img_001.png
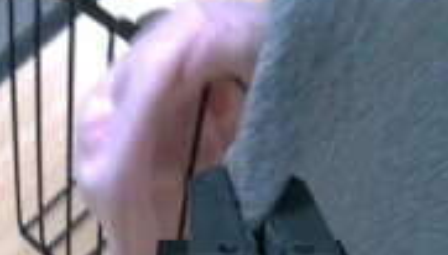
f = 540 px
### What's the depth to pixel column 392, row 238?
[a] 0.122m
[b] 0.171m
[b]

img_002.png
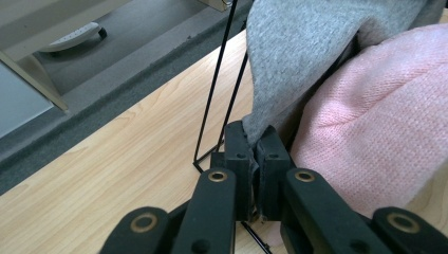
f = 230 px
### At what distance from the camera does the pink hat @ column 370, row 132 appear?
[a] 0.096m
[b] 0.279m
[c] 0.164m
[a]

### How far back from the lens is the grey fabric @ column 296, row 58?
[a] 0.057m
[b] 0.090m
[b]

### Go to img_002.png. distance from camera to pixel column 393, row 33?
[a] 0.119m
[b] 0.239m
[a]

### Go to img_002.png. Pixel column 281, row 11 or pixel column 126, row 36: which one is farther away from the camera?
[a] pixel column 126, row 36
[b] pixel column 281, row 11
[a]

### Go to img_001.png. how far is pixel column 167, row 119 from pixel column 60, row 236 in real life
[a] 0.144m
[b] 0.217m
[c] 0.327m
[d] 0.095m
[b]

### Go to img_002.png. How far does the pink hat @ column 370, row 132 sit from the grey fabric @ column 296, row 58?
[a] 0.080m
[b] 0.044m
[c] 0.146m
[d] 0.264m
[b]

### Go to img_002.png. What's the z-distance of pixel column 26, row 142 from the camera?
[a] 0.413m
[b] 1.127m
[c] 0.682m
[b]

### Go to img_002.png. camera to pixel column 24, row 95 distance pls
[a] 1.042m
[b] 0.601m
[a]

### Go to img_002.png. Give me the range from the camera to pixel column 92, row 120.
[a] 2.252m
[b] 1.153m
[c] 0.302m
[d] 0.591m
[b]

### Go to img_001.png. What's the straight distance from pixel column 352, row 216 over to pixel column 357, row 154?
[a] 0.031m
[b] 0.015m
[a]

